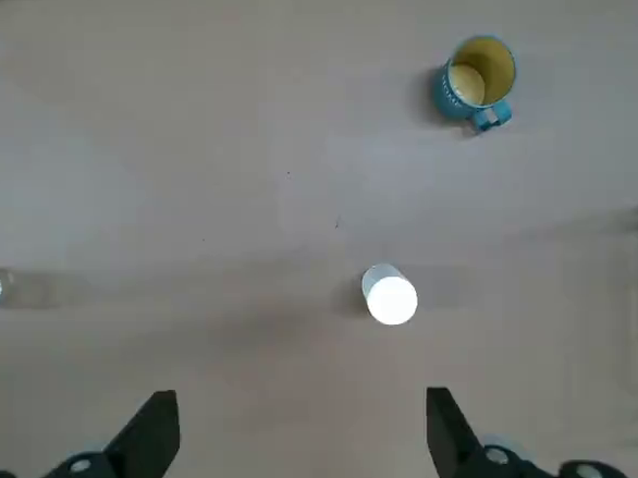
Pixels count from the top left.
Range to point (526, 239)? Roughly is fine. Answer: About 59 centimeters.
Estimate how far from the lens point (552, 175) is. Roughly is fine. Answer: About 58 centimeters.
How far is point (488, 19) from where the picture was taken? Roughly is fine. Answer: About 57 centimeters.
Find the depth of point (498, 230). Roughly is fine. Answer: About 59 centimeters.
How far from point (498, 230) is point (28, 281)? Roughly is fine. Answer: About 69 centimeters.
How far away from the viewer does point (28, 281) sit? Roughly is fine. Answer: About 63 centimeters.
Give me the range from the camera to point (90, 417). Roughly is fine. Answer: About 64 centimeters.
i need the depth for point (625, 29)
Roughly is fine. Answer: About 56 centimeters.
